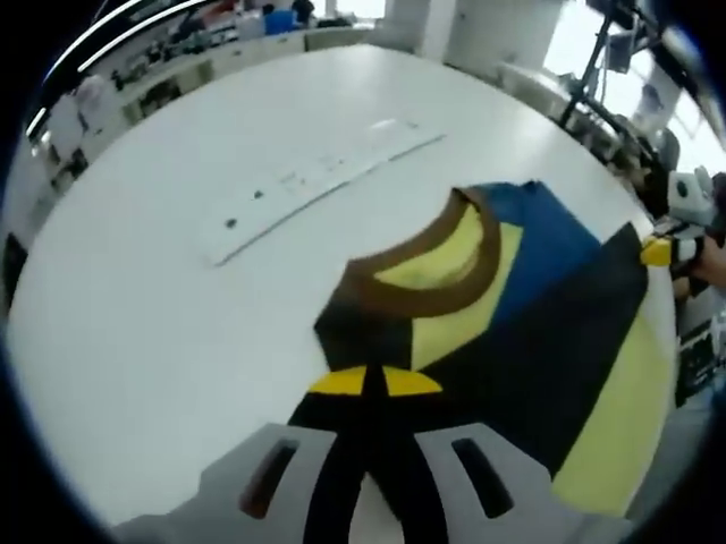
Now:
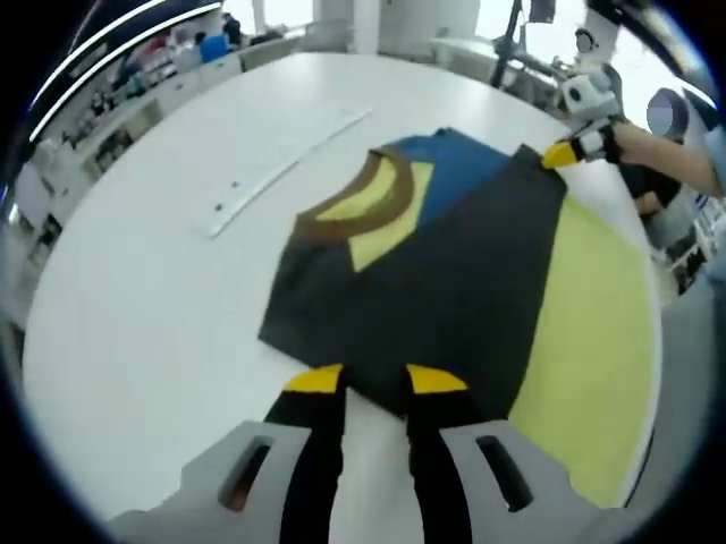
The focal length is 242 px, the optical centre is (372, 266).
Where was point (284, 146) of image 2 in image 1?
[333, 153]
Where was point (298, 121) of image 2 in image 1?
[357, 123]
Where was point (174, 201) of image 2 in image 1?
[184, 191]
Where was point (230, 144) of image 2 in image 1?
[268, 132]
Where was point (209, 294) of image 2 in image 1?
[201, 348]
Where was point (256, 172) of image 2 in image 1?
[291, 183]
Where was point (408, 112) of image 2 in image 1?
[488, 146]
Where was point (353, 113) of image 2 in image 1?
[425, 130]
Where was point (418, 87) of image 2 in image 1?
[496, 115]
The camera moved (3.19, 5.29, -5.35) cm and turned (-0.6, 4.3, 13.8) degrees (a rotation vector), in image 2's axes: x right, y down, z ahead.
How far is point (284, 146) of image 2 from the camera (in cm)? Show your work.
Same point in image 1: (333, 153)
Lens distortion: too large to triangulate
Depth ~ 26.1 cm
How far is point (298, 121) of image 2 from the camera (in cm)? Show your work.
Same point in image 1: (357, 123)
Lens distortion: too large to triangulate
Depth ~ 29.7 cm
